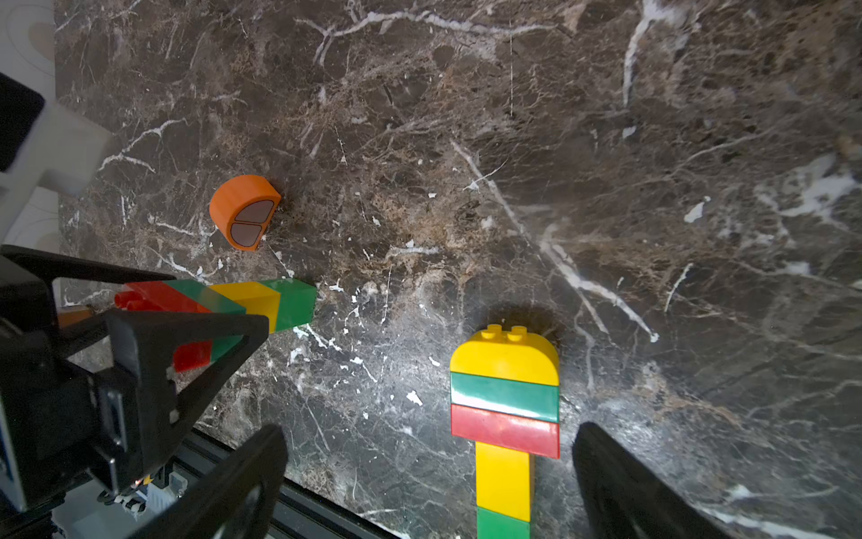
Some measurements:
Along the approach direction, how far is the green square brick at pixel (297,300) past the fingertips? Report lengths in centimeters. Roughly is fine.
The green square brick at pixel (297,300) lies ahead of the gripper tips, along the gripper axis, by 16 centimeters.
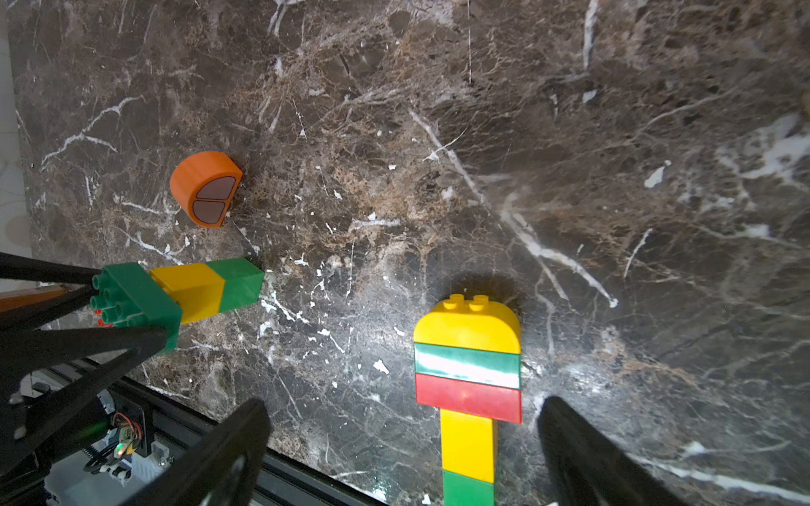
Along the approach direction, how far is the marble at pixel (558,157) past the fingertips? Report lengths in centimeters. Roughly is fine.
The marble at pixel (558,157) lies ahead of the gripper tips, along the gripper axis, by 11 centimeters.
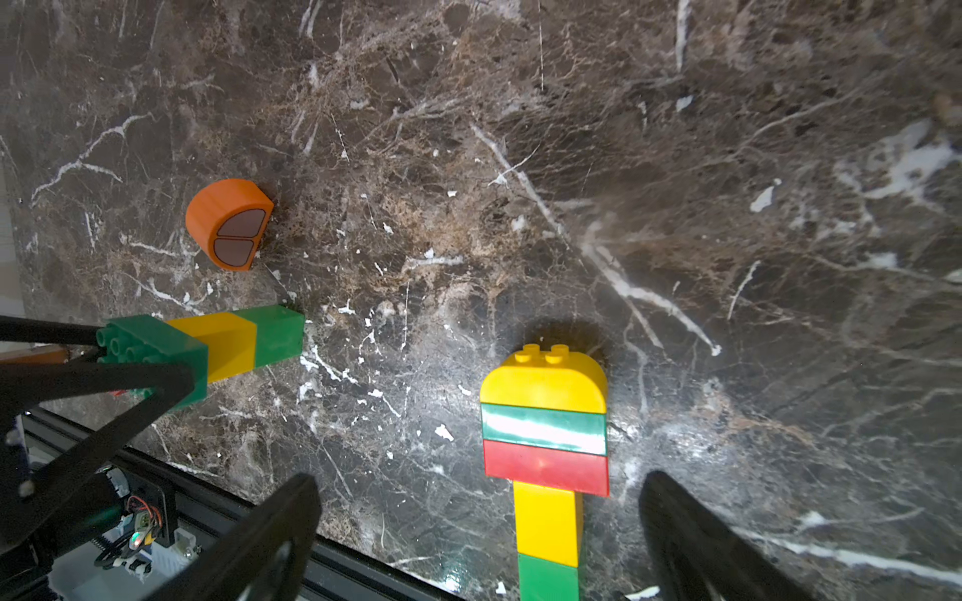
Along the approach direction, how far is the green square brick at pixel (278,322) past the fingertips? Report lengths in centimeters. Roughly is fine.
The green square brick at pixel (278,322) lies ahead of the gripper tips, along the gripper axis, by 15 centimeters.
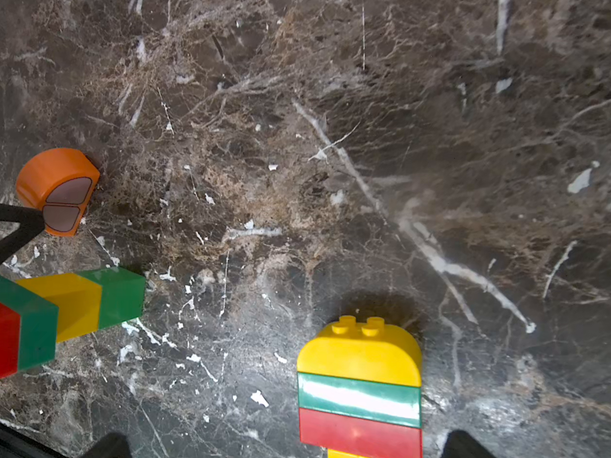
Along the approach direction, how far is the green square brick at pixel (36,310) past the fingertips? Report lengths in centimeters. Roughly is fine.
The green square brick at pixel (36,310) lies ahead of the gripper tips, along the gripper axis, by 8 centimeters.
